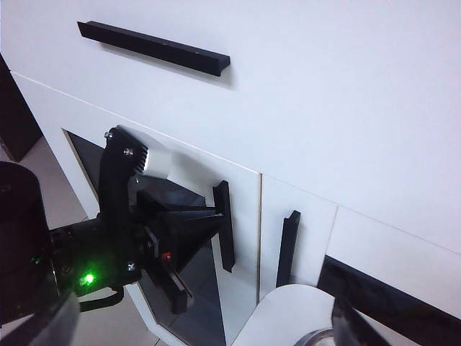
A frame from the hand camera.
Query: how far should the hand go to the side and up or down to be in front of the horizontal black bar
(Unit: inches)
Result: left by 2.1 inches; up by 1.3 inches
Query: What is the remaining forward travel for the fingers to reach the horizontal black bar? (Unit: inches)
Result: ~7.5 inches
